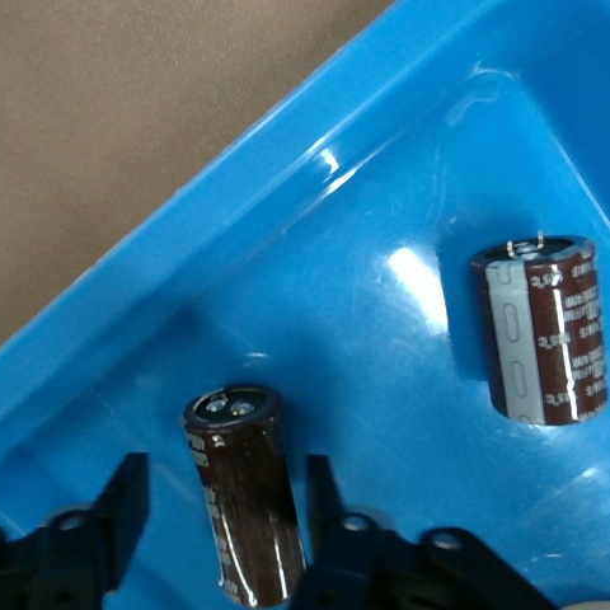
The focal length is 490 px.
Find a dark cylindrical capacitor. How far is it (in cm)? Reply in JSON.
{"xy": [231, 425], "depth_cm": 13.5}
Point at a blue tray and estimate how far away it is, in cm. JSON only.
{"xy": [474, 123], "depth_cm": 13.5}
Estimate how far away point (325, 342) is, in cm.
15.3
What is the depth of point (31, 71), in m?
0.138
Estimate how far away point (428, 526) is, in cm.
16.9
